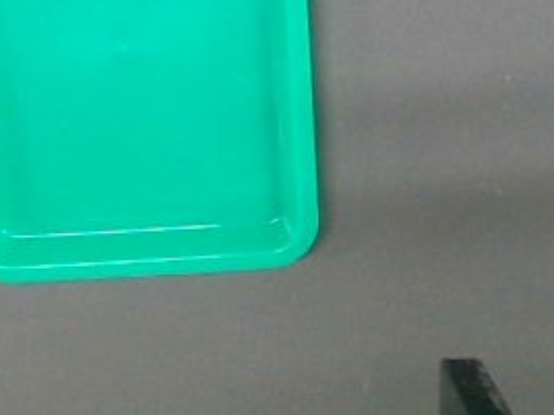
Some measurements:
1. The spot at column 340, row 40 and the spot at column 112, row 413: which of them is farther from the lens?
A. the spot at column 340, row 40
B. the spot at column 112, row 413
B
2. Would the spot at column 424, row 89 be more than 330 millimetres from the camera in this shot?
A. Yes
B. No
A
3. I'd like the distance from the camera to the spot at column 7, row 356.
A. 1333 millimetres
B. 155 millimetres
C. 651 millimetres
D. 318 millimetres
C
4. please estimate depth for the spot at column 511, row 176
A. 279 millimetres
B. 598 millimetres
C. 409 millimetres
B
5. Measure the straight-line distance from the spot at column 424, row 89 to the spot at column 286, row 308.
A. 285 millimetres
B. 201 millimetres
B
6. What depth does the camera see the spot at column 449, row 343 at?
A. 966 millimetres
B. 650 millimetres
B
7. How far is the spot at column 286, row 308 from where the picture was taken?
A. 1298 millimetres
B. 637 millimetres
B
8. Distance between the spot at column 449, row 343 and the spot at column 511, row 176 please
A. 145 millimetres
B. 621 millimetres
C. 300 millimetres
A
